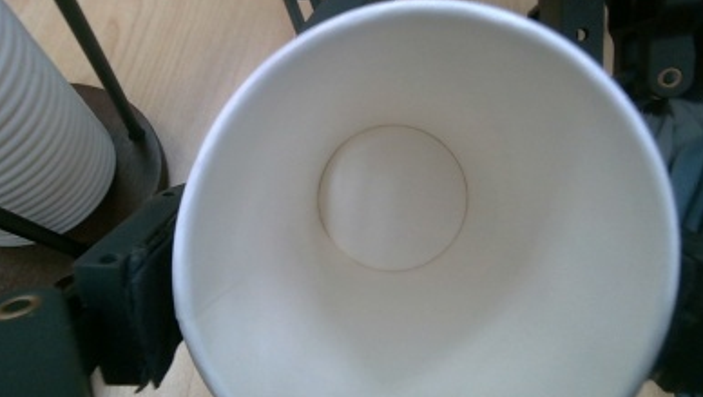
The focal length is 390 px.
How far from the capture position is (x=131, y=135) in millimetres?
197

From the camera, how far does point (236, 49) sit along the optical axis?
0.803 ft

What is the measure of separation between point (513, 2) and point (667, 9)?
236mm

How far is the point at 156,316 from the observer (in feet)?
0.20

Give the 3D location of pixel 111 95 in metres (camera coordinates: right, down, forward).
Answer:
(-0.105, -0.045, 0.168)

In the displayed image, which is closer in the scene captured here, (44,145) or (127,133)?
(44,145)

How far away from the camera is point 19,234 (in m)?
0.14

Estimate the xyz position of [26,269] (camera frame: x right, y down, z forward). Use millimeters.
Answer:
(-145, 32, 171)

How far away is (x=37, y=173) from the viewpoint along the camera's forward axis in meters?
0.14

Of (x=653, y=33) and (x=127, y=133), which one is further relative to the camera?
(x=127, y=133)

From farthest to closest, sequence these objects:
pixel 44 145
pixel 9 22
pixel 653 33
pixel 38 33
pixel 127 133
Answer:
pixel 38 33, pixel 127 133, pixel 44 145, pixel 9 22, pixel 653 33

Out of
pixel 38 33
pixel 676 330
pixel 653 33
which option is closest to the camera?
pixel 676 330

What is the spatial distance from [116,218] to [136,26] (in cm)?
13.0

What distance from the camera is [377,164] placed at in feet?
0.39

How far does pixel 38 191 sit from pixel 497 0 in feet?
1.03

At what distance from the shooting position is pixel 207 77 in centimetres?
23.5

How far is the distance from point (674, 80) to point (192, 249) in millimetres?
121

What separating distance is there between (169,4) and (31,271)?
7.02 inches

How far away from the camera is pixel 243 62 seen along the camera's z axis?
0.794 feet

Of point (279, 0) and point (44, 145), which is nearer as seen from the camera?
point (44, 145)

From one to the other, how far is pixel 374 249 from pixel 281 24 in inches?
7.61

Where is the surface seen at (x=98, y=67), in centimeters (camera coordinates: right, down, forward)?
(-10.1, -5.2, 15.3)

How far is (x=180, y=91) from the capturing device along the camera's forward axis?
0.23 meters
